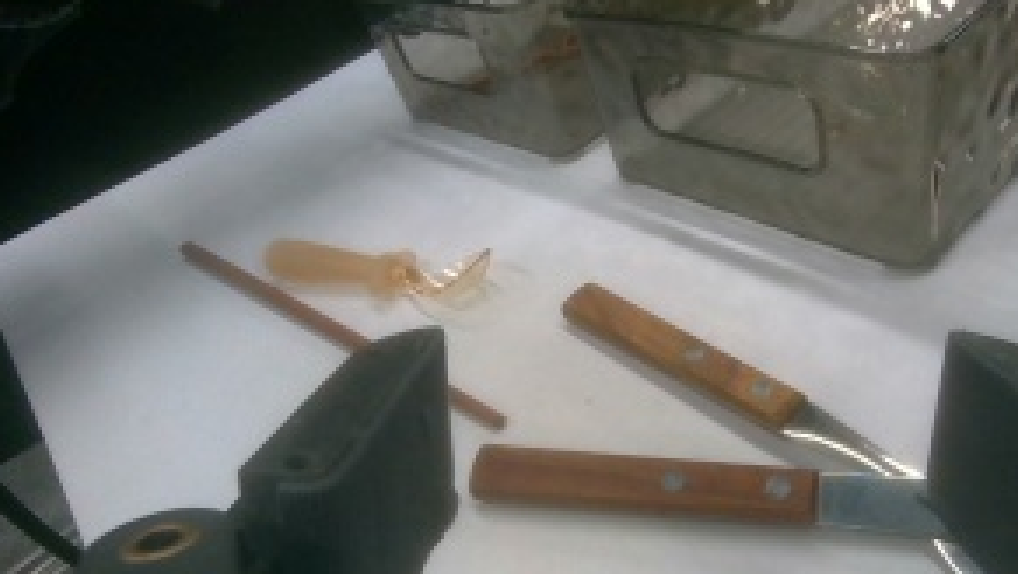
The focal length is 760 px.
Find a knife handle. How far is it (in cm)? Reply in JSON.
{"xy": [522, 474], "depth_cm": 21.5}
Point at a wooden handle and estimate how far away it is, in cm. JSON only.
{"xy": [599, 313], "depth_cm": 26.2}
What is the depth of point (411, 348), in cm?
9.0
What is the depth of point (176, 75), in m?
0.89
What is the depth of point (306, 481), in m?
0.07
